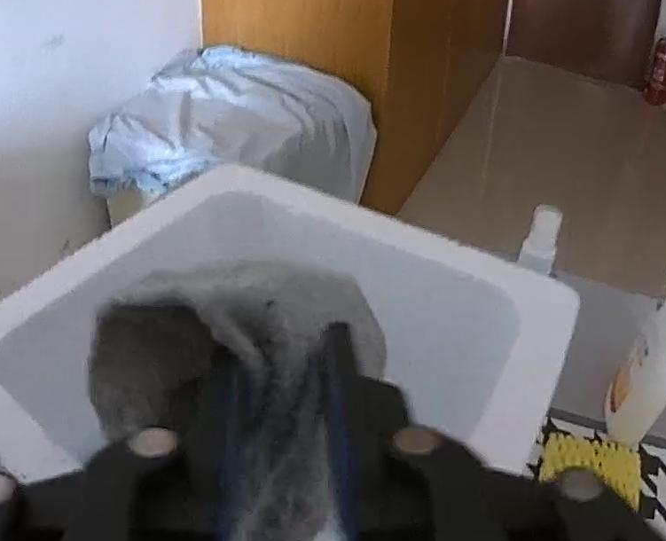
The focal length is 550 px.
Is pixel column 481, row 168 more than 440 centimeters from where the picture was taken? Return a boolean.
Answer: False
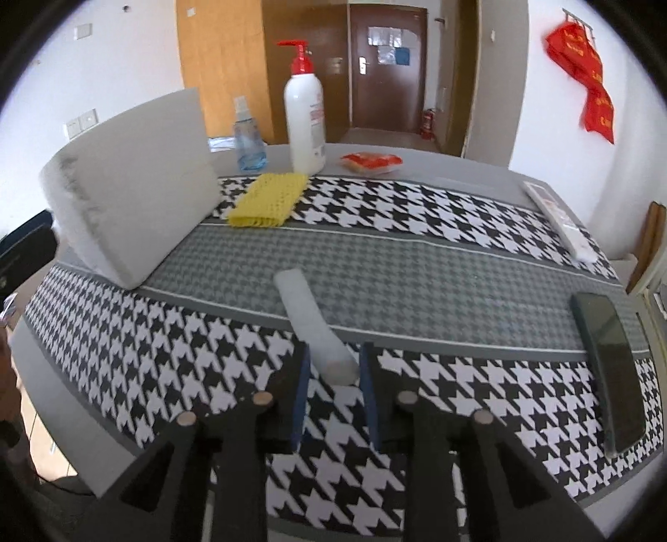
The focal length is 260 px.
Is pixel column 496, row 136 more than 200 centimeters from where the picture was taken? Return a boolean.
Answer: False
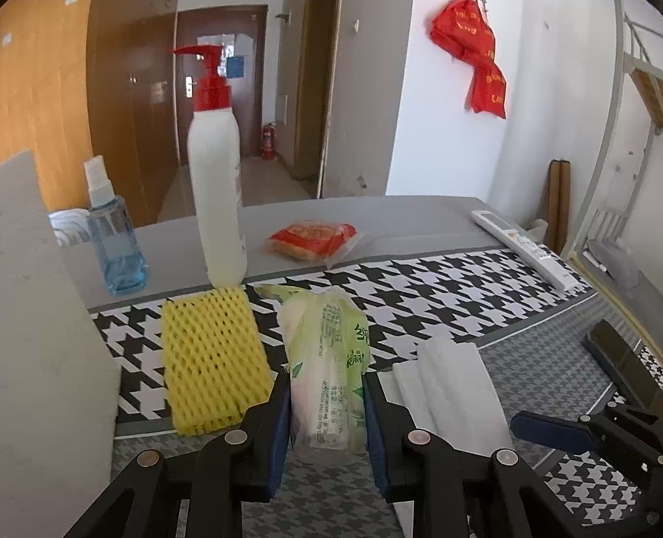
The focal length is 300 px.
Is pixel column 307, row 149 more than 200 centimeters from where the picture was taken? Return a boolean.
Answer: True
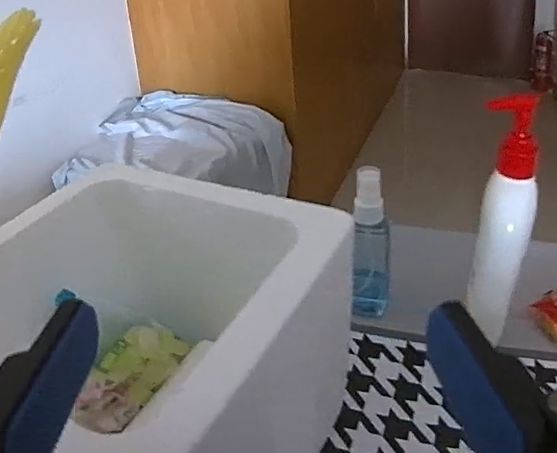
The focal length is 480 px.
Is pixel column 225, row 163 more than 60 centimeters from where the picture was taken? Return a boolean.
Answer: True
